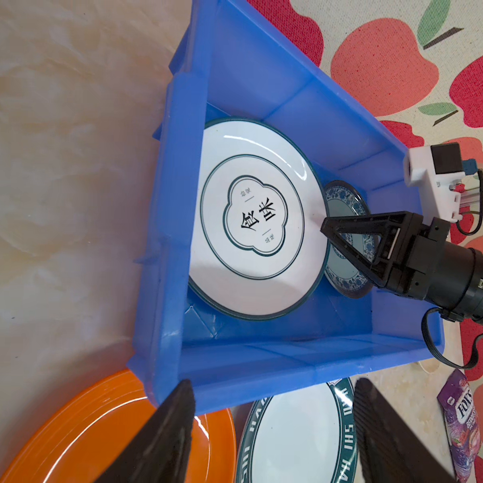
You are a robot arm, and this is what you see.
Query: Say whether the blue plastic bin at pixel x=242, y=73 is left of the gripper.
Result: Yes.
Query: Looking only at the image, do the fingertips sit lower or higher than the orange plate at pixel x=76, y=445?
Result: Higher.
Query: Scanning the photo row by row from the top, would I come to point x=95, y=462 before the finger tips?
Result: No.
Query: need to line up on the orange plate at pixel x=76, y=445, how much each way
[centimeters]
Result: Left 11.9 cm / down 9.1 cm.
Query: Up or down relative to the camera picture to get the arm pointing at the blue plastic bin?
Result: Up.
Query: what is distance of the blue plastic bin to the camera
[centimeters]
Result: 23.6 cm.
